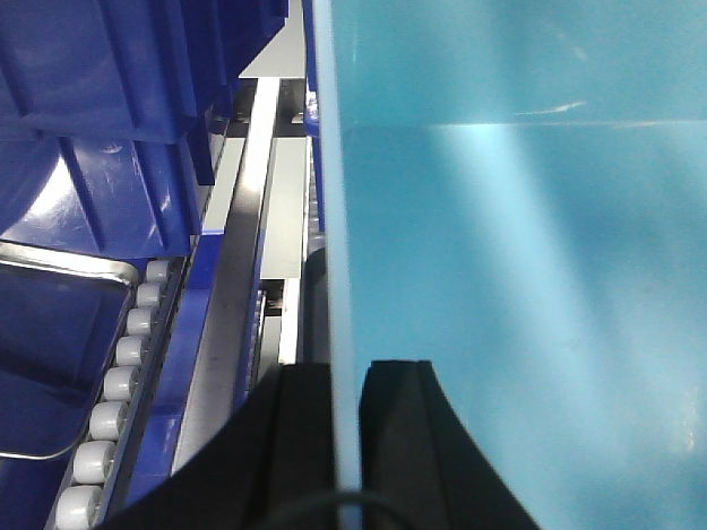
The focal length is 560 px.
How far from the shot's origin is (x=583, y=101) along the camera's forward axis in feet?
0.72

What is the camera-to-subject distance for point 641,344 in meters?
0.21

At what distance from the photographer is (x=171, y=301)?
1.849 ft

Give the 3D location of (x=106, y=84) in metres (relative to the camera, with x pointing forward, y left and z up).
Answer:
(0.388, 0.175, 0.128)

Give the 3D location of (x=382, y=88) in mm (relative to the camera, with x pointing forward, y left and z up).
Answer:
(225, -12, 72)

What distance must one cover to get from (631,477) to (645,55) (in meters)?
0.15

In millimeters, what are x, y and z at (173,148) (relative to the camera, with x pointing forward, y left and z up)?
(493, 161, 105)

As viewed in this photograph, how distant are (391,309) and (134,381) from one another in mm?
346

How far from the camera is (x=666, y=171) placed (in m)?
0.22

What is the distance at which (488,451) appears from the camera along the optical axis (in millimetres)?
214

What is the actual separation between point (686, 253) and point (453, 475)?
178mm

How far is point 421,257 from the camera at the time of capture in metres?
0.23

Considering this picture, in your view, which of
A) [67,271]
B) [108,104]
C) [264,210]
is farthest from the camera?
[264,210]

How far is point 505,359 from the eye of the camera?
215 millimetres

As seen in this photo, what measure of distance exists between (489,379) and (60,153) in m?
0.42

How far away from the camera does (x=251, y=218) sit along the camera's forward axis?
0.62 metres

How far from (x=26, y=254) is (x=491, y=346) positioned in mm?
508

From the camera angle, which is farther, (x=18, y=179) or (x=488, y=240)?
(x=18, y=179)

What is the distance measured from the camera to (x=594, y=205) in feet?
0.71

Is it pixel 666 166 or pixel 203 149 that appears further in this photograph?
pixel 203 149

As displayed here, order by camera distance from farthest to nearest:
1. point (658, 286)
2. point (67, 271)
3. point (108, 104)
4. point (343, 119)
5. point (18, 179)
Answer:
point (67, 271) > point (18, 179) > point (108, 104) > point (343, 119) > point (658, 286)

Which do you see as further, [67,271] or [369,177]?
[67,271]

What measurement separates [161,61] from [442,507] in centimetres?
37.8
